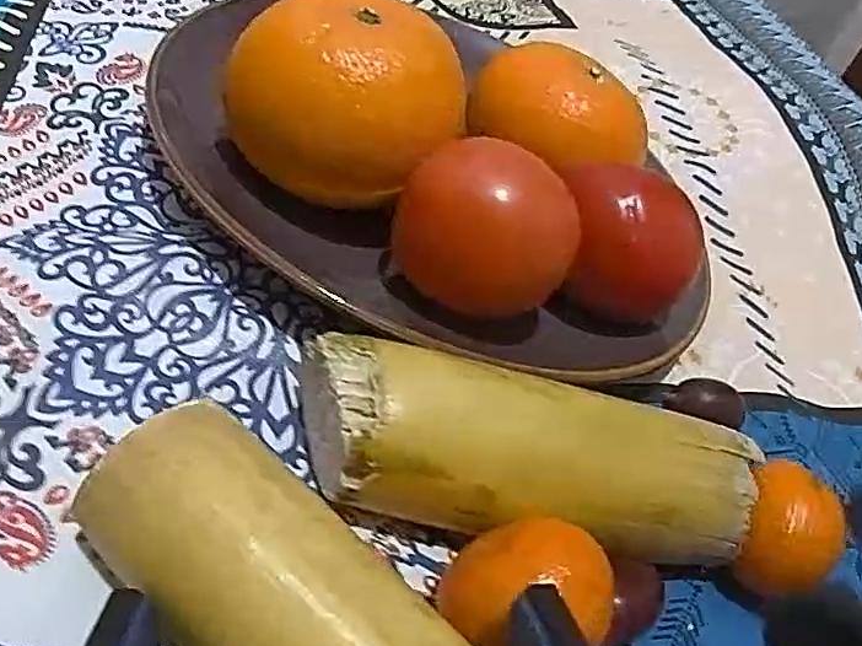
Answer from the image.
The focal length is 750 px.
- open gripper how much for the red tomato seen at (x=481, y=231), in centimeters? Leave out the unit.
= 4.5
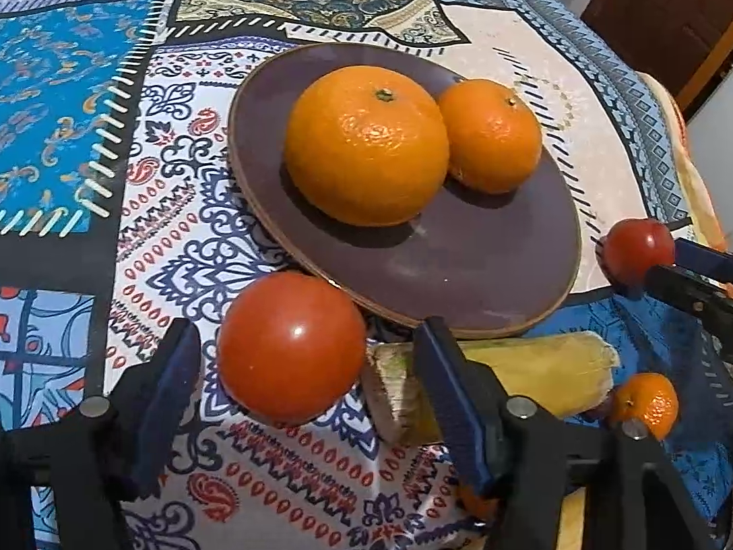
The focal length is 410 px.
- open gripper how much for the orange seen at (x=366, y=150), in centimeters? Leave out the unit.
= 6.3
